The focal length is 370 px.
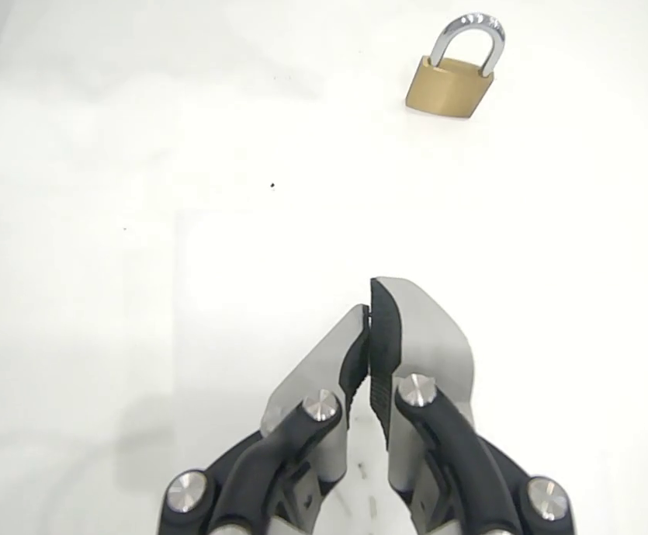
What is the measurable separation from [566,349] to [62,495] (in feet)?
0.856

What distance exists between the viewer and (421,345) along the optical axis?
0.304ft

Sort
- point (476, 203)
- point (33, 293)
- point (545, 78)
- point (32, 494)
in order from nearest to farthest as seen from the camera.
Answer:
point (32, 494) < point (33, 293) < point (476, 203) < point (545, 78)

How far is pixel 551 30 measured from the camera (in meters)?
0.285

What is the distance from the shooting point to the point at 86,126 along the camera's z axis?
21.5 cm

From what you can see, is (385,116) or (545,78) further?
(545,78)

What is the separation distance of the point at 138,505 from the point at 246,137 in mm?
194

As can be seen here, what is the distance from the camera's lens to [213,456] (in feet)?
0.522

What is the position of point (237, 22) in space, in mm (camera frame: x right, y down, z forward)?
(-56, -160, 253)

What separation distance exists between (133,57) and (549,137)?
27.3 cm

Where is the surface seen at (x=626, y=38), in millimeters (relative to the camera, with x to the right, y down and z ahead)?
(255, -195, 296)

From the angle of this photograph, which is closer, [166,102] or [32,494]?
[32,494]

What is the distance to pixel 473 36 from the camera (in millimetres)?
271

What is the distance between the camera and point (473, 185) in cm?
22.6

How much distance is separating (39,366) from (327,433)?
0.529 feet

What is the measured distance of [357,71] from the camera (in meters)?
0.247

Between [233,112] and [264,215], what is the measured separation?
0.070m

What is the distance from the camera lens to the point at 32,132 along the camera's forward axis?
0.693 ft

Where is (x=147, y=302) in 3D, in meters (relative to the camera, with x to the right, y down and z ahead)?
(-0.086, 0.017, 0.182)

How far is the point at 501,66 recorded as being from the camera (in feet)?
0.867

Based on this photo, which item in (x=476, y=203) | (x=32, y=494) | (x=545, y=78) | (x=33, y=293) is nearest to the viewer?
(x=32, y=494)

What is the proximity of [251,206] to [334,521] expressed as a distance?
0.161 meters
